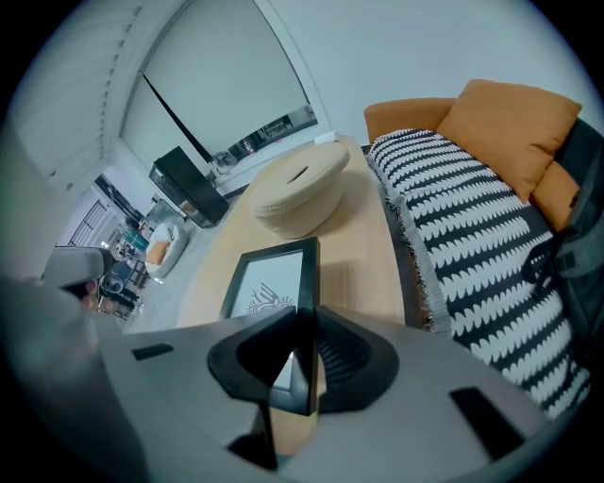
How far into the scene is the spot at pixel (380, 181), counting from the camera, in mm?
521

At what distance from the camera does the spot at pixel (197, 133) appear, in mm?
1437

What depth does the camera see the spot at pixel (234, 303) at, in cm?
13.1

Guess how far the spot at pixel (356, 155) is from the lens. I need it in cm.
38.9

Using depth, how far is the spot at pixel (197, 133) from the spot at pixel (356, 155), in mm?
2333

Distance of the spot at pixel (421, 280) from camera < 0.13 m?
nope

